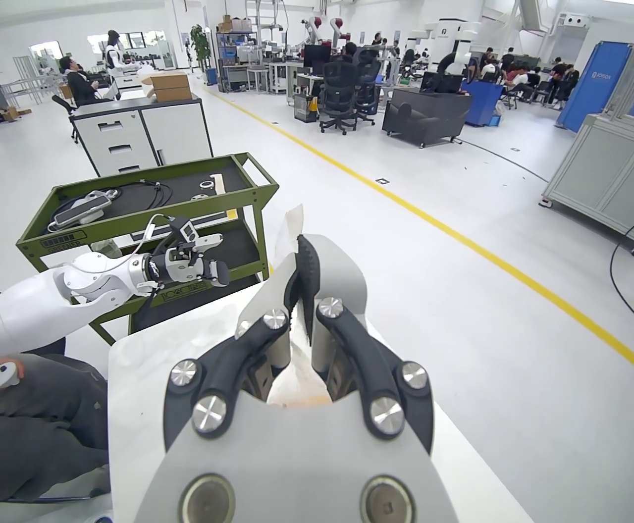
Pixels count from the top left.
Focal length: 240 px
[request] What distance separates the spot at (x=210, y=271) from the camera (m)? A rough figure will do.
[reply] 0.5m
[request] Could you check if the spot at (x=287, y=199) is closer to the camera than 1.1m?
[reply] No
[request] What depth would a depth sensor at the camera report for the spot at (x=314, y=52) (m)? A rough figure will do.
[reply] 3.8m
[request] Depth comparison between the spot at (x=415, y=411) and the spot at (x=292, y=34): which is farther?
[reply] The spot at (x=292, y=34)
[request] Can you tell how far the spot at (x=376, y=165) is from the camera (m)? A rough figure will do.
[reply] 2.7m
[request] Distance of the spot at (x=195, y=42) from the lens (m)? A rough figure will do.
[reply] 5.0m
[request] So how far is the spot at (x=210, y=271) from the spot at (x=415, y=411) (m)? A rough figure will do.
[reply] 0.5m
